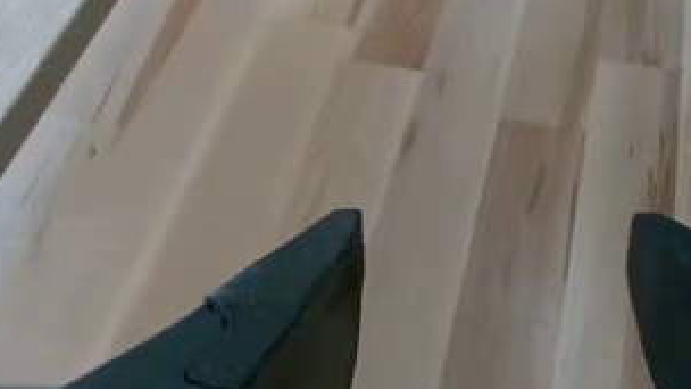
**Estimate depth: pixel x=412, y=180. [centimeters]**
34.7 centimeters

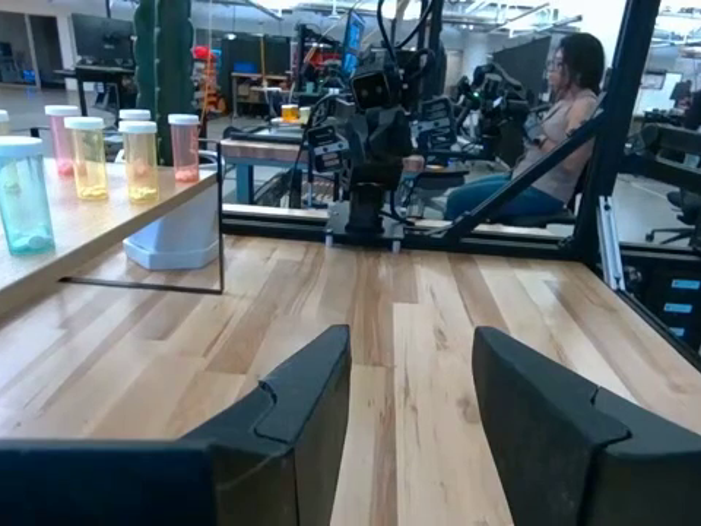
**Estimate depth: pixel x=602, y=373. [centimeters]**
45.3 centimeters

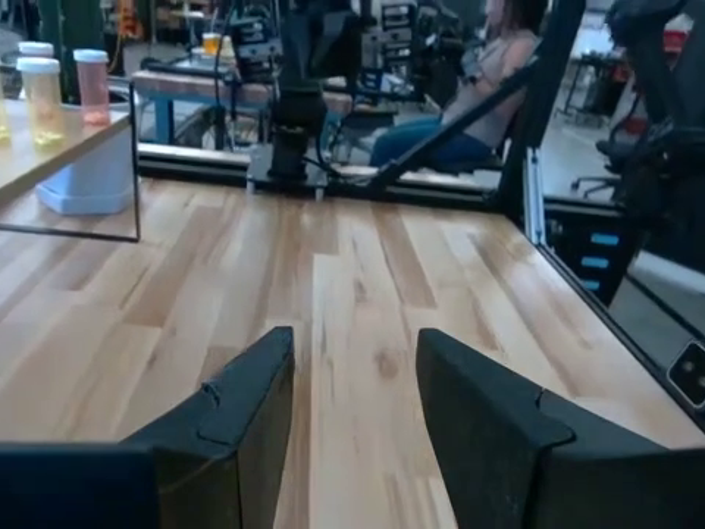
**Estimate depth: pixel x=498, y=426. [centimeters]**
7.1 centimeters

